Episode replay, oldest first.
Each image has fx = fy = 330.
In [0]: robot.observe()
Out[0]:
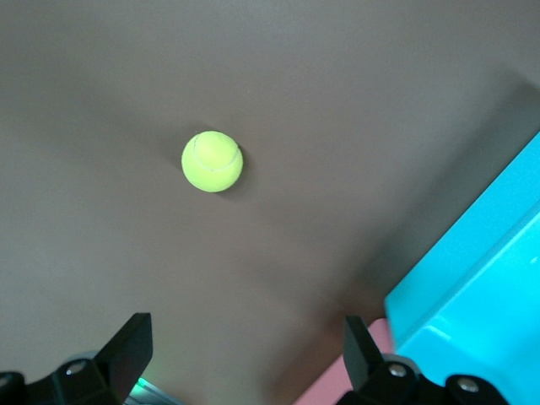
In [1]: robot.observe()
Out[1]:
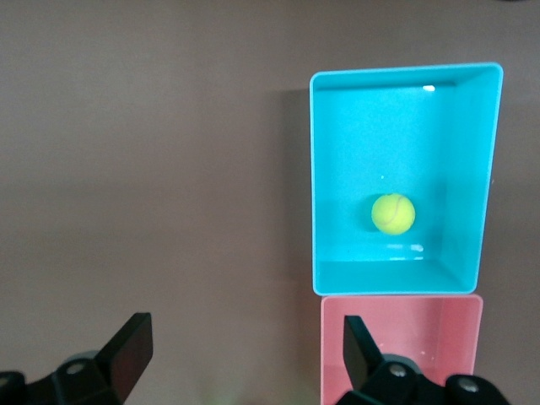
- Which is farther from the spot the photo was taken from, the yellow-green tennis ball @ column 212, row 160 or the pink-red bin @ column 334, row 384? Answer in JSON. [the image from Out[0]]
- {"answer": "pink-red bin"}
